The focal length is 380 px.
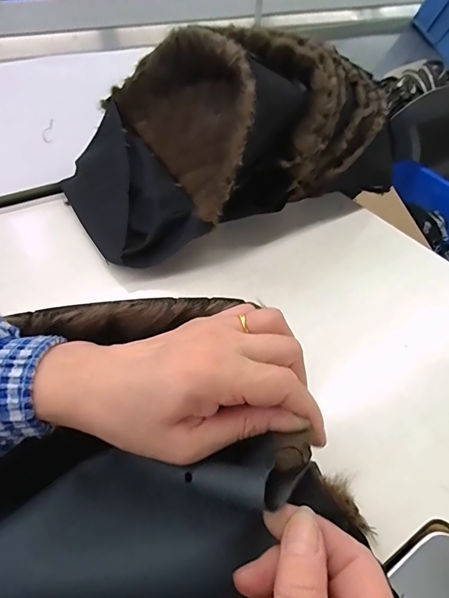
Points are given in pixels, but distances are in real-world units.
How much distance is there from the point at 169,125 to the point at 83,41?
38.9cm

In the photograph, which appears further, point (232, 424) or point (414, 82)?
point (414, 82)

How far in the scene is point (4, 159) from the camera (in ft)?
2.525

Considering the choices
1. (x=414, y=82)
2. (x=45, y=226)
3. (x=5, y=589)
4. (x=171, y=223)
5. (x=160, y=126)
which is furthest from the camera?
(x=414, y=82)

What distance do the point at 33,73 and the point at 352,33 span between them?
884 mm

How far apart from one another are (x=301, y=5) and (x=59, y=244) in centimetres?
96.6

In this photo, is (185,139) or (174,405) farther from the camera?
(185,139)

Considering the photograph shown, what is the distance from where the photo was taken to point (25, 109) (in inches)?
28.37

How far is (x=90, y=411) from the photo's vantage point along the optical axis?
0.638 ft

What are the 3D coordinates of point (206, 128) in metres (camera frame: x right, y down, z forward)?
(-0.023, -0.216, 0.487)

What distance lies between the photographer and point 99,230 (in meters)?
0.408

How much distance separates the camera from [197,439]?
7.66 inches

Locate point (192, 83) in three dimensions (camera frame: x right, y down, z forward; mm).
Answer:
(-45, -306, 544)

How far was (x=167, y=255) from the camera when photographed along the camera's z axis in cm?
40.1

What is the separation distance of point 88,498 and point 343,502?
13.6 centimetres

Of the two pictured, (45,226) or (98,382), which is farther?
(45,226)

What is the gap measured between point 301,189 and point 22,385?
1.161ft

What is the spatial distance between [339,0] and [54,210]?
1.067 m

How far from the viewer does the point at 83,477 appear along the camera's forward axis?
218 millimetres

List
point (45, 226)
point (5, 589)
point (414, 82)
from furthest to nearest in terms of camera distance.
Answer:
point (414, 82) > point (45, 226) > point (5, 589)

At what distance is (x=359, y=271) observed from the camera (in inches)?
16.74

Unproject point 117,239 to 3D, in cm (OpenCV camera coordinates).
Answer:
(-11.3, -6.3, 40.4)

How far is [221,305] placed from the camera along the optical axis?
25.0cm
